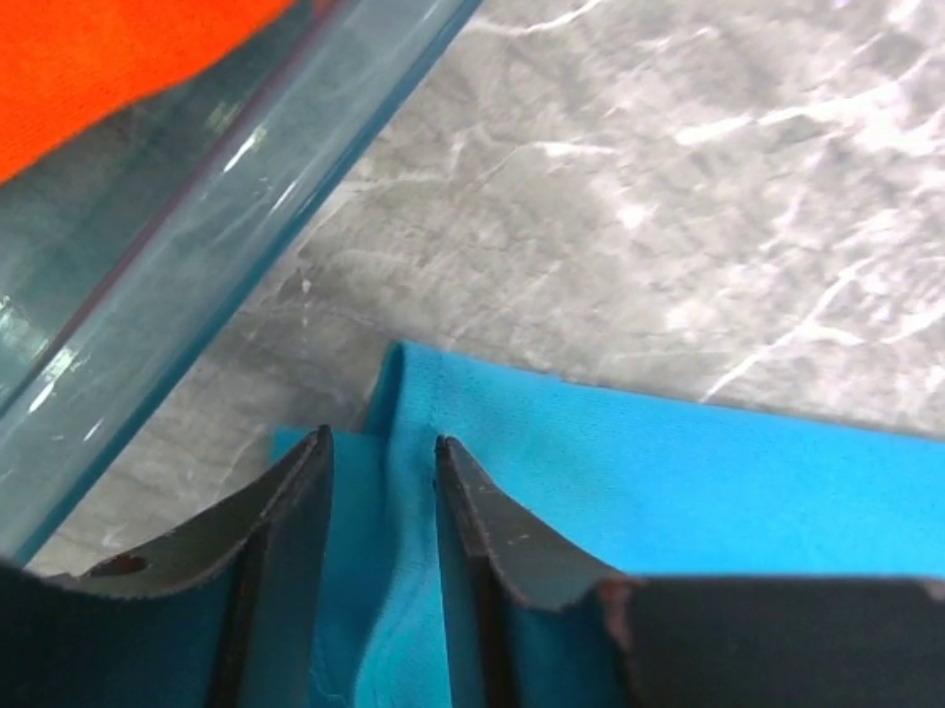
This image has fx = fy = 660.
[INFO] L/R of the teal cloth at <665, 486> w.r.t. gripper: right
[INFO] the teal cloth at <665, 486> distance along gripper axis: 0.024 m
